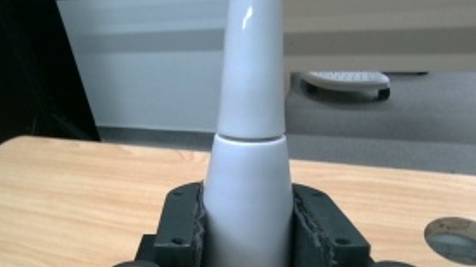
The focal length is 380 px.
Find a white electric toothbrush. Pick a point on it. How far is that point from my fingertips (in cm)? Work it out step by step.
Where the fingertips would meet: at (241, 212), depth ≈ 11.2 cm
White electric toothbrush: at (249, 198), depth ≈ 8.7 cm
Forward = object depth - fingertip depth = 8.7 - 11.2 = -2.5 cm
Right of the fingertips ≈ 0.0 cm
Down from the fingertips ≈ -0.5 cm
Distance = sqrt(forward^2 + right^2 + down^2) = sqrt((-2.5)^2 + 0.0^2 + (-0.5)^2) = 2.5 cm
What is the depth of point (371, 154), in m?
1.370
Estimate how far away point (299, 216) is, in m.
0.091
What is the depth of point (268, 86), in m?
0.084
